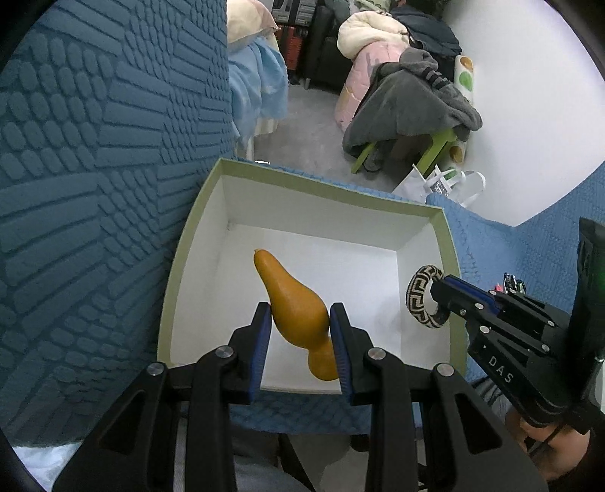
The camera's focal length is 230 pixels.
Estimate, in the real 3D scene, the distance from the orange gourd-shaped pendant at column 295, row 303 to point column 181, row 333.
102 millimetres.

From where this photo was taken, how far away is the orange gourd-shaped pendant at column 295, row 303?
113 millimetres.

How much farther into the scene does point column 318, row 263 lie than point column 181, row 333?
130 millimetres.

